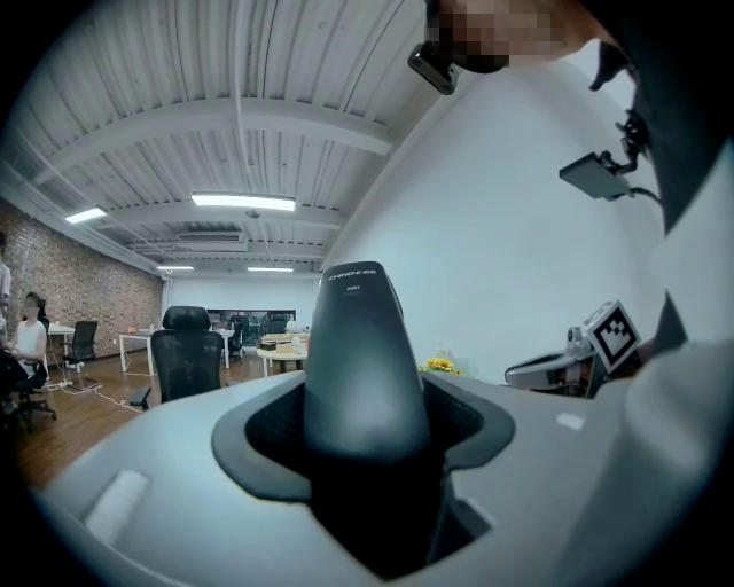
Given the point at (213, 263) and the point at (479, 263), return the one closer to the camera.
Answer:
the point at (479, 263)
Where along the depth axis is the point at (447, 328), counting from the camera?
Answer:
about 104.0cm
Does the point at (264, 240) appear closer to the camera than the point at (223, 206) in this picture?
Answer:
no
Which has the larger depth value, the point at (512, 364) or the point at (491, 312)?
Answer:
the point at (491, 312)
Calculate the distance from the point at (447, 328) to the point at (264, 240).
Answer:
about 388.5cm
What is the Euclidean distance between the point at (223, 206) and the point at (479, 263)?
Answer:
about 331.5cm
